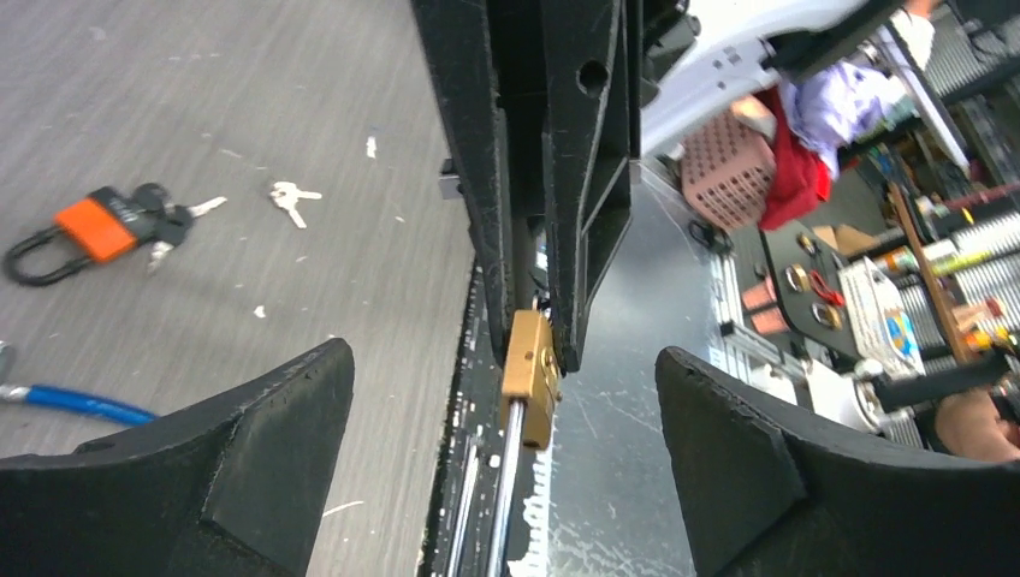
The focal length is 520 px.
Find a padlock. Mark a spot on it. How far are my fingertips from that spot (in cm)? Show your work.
Where the fingertips would meet: pixel (501, 354), depth ≈ 14.9 cm
Padlock: pixel (107, 225), depth ≈ 36.8 cm
Forward = object depth − fingertip depth = 36.8 − 14.9 = 21.9 cm
Right of the fingertips ≈ -28.5 cm
Down from the fingertips ≈ -6.5 cm
Straight-line distance = √(forward² + right² + down²) = √(21.9² + (-28.5)² + (-6.5)²) = 36.5 cm
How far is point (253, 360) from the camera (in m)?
0.417
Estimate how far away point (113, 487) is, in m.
0.059
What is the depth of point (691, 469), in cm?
12.0
